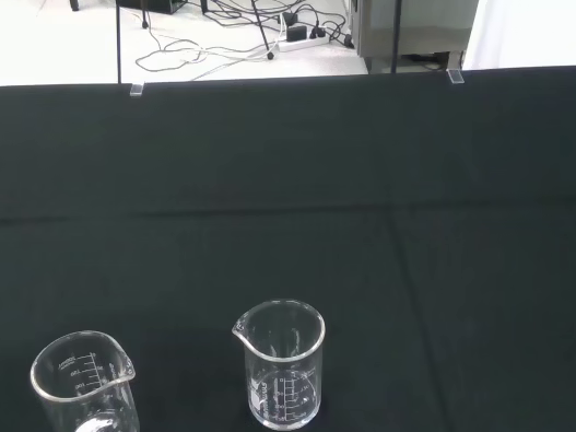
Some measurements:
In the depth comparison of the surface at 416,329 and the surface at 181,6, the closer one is the surface at 416,329.
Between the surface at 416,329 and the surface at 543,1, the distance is 121 centimeters.
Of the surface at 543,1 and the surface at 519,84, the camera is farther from the surface at 543,1.
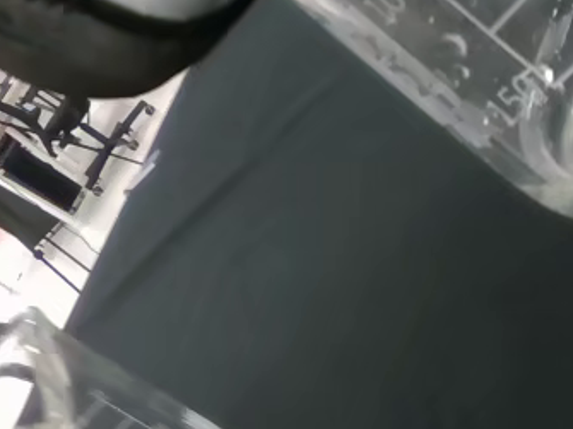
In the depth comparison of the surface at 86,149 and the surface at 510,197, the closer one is the surface at 510,197.
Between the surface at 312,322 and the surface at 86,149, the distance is 490 centimeters.
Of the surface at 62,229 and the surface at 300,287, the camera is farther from the surface at 62,229.
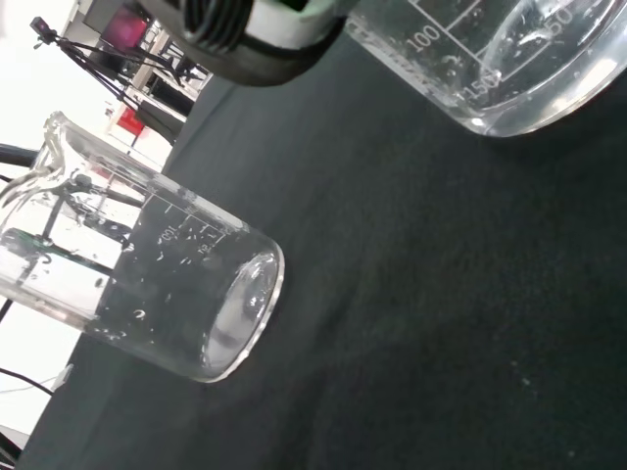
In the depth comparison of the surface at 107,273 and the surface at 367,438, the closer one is the surface at 367,438.
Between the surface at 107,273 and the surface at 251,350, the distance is 6 centimeters.
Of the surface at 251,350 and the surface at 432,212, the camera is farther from the surface at 251,350.
